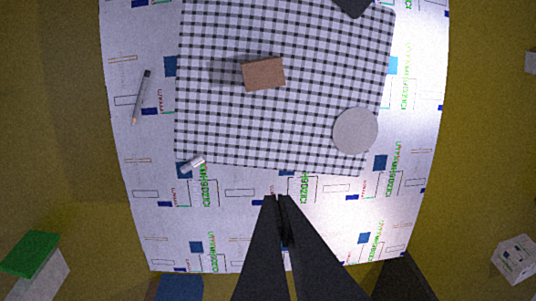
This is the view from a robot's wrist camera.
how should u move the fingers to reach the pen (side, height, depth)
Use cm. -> left 19.7 cm, then up 0.7 cm, then forward 33.8 cm
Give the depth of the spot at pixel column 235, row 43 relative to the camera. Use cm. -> ~42.8 cm
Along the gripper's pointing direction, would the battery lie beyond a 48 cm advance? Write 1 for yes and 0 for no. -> 0
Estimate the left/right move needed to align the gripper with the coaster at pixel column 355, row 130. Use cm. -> right 18.9 cm
